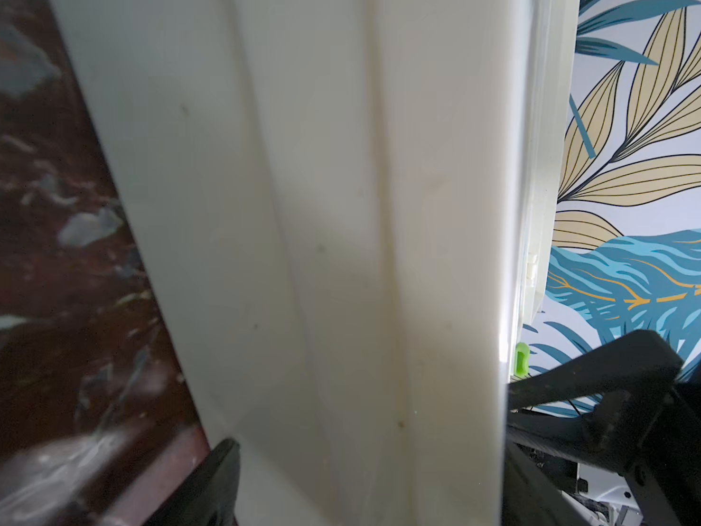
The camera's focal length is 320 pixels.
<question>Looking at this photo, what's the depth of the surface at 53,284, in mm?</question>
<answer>62 millimetres.</answer>
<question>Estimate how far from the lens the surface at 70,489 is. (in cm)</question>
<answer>The camera is 6.9 centimetres from the surface at 70,489.</answer>
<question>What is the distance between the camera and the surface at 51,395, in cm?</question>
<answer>Approximately 6.4 centimetres.</answer>
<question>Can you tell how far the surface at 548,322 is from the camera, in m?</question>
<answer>0.664 metres.</answer>
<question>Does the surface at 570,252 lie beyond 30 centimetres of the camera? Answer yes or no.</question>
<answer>Yes</answer>
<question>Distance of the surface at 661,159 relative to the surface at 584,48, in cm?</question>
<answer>It's about 20.9 centimetres.</answer>
